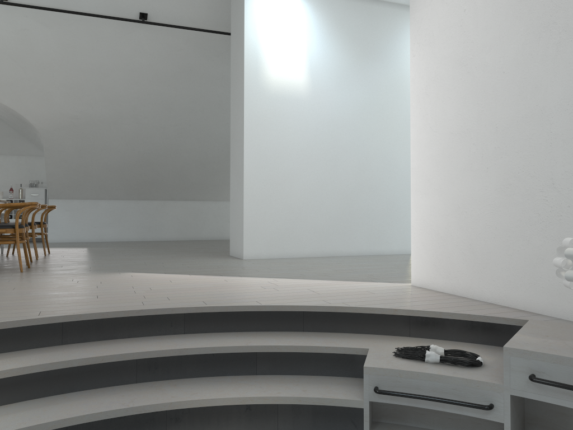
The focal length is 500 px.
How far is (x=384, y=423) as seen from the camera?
266 cm

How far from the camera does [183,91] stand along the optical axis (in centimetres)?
890

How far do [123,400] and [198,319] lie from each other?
787mm

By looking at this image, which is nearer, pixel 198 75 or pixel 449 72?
pixel 449 72

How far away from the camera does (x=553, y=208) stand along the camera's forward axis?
2.93 metres

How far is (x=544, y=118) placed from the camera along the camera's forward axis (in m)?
3.00

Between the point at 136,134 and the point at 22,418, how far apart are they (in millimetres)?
7693

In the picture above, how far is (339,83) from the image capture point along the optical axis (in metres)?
7.20

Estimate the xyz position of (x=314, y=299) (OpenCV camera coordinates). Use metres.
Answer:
(0.20, 0.70, 3.52)

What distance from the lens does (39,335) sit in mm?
2872

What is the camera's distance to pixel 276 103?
683 cm

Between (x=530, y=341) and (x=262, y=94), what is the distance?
16.8ft

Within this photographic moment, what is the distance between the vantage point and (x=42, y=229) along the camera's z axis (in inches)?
283

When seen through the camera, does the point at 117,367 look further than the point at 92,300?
No

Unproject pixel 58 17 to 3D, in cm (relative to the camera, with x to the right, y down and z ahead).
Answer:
(-336, -269, 732)

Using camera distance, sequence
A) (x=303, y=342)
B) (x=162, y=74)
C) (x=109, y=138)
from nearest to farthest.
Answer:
(x=303, y=342), (x=162, y=74), (x=109, y=138)

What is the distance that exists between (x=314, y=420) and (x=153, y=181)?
875cm

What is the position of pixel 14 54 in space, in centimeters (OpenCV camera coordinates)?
(-419, -224, 763)

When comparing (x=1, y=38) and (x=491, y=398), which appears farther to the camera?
(x=1, y=38)

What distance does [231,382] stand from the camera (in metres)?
2.81

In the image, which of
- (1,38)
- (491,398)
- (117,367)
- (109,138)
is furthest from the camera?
(109,138)

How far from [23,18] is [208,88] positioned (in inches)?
120

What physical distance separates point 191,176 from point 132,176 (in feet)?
3.96
